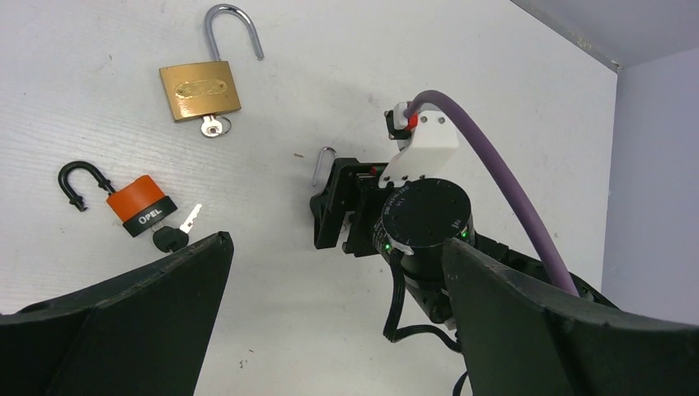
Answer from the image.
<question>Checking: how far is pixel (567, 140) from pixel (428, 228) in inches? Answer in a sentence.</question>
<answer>The distance is about 24.2 inches.</answer>
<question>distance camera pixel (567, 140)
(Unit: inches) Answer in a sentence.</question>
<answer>It's about 27.1 inches away.</answer>
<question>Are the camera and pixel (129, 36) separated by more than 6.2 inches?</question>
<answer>Yes.</answer>
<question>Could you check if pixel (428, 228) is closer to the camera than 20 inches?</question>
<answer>Yes.</answer>
